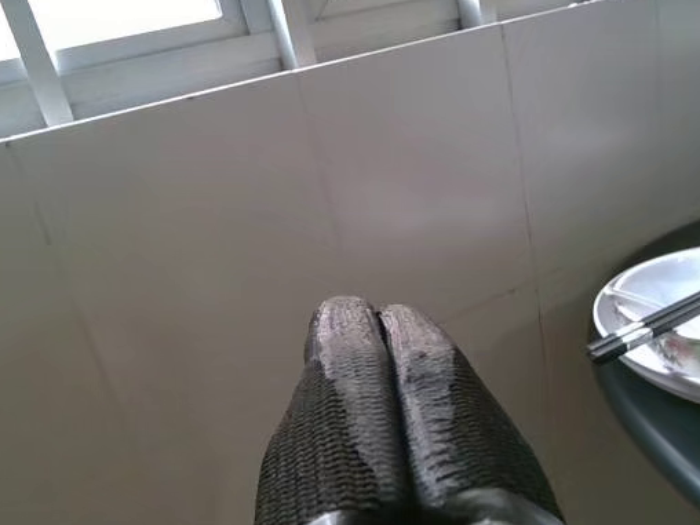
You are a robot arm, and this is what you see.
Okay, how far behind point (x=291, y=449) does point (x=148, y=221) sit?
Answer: The range offset of point (x=148, y=221) beyond point (x=291, y=449) is 11.6 inches.
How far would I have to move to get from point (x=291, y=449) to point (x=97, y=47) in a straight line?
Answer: Straight-line distance, point (x=291, y=449) to point (x=97, y=47): 16.5 inches.
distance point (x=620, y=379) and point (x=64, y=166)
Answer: As the crow flies, point (x=620, y=379) to point (x=64, y=166) is 15.2 inches.
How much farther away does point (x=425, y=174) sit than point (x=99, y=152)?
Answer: Along the viewing axis, point (x=425, y=174) lies beyond point (x=99, y=152) by 4.3 inches.
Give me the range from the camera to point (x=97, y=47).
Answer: From the viewpoint of this photo, point (x=97, y=47) is 15.8 inches away.
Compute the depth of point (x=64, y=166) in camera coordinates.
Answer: Seen from the camera, point (x=64, y=166) lies at a depth of 13.0 inches.
